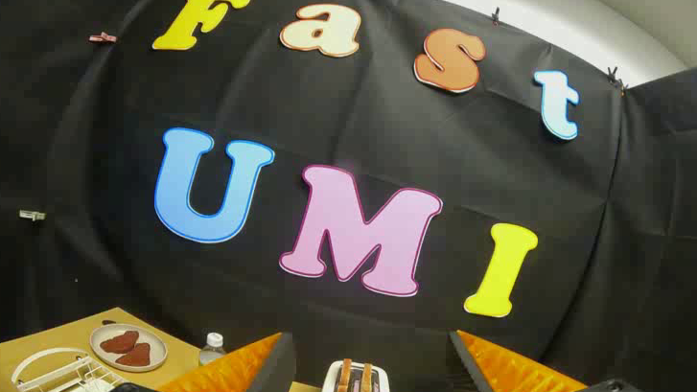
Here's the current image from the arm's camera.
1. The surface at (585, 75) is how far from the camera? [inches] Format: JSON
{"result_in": 33.4}
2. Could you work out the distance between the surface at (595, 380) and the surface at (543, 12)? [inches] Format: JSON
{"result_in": 62.9}
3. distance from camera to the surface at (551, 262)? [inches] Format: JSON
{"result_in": 31.0}
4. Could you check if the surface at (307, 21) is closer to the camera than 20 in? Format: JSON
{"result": false}
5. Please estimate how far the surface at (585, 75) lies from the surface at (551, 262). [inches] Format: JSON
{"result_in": 32.1}
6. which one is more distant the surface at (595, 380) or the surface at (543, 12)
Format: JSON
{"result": "surface at (543, 12)"}
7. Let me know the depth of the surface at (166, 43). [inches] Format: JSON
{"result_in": 31.3}
